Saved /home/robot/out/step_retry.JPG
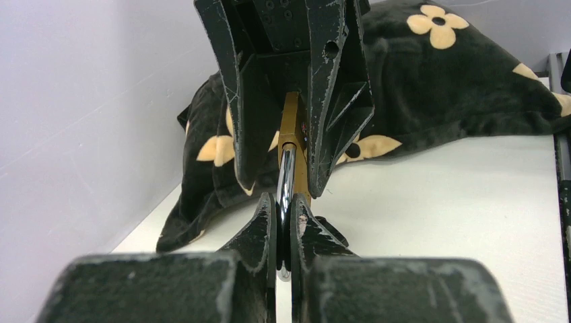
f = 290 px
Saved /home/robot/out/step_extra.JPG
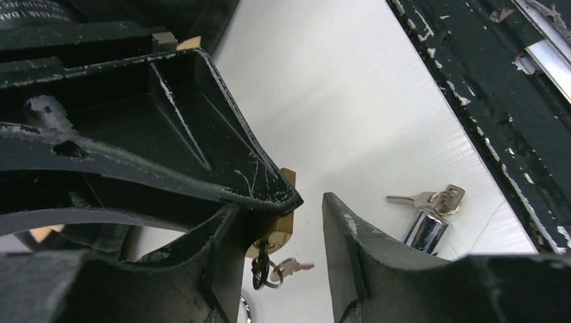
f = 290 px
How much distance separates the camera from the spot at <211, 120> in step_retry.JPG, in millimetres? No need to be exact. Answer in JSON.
{"result_mm": 528}
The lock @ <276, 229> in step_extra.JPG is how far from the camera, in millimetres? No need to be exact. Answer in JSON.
{"result_mm": 115}
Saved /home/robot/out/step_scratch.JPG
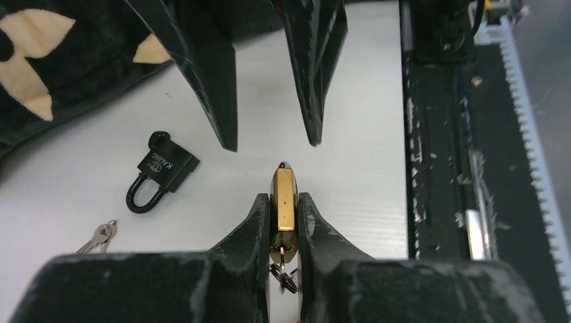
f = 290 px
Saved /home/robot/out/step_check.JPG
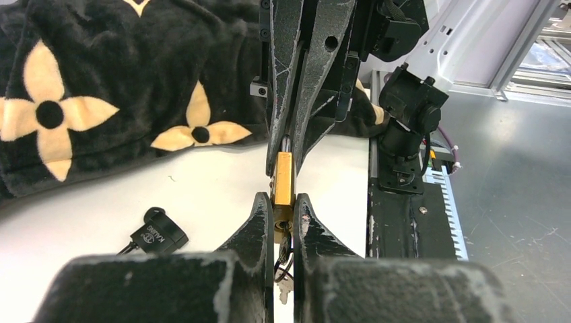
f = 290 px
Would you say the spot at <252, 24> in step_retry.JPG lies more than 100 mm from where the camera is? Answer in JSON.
{"result": true}
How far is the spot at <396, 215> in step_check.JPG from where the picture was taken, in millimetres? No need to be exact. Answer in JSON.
{"result_mm": 424}
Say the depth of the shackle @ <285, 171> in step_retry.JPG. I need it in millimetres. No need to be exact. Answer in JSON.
{"result_mm": 148}
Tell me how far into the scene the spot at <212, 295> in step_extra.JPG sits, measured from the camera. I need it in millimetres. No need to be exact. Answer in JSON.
{"result_mm": 72}
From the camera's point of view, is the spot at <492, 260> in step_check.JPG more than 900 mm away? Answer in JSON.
{"result": false}
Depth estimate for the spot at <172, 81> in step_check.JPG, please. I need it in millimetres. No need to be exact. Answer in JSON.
{"result_mm": 427}
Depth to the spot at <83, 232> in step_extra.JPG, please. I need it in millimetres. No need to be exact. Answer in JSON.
{"result_mm": 399}
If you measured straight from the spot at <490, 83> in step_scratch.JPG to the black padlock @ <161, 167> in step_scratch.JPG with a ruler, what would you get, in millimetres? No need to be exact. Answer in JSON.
{"result_mm": 387}
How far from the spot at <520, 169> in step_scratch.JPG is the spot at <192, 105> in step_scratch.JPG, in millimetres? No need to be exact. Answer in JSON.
{"result_mm": 381}
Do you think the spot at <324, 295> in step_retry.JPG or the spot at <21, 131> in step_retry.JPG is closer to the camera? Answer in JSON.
{"result": "spot at <324, 295> in step_retry.JPG"}
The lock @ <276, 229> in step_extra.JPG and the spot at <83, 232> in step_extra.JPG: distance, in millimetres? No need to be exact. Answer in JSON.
{"result_mm": 405}
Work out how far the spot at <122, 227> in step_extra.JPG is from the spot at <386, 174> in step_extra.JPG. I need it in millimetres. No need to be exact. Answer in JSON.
{"result_mm": 381}
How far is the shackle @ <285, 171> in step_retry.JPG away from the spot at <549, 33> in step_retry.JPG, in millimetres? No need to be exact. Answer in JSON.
{"result_mm": 734}
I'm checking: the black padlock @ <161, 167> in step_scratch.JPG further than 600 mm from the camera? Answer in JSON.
{"result": false}
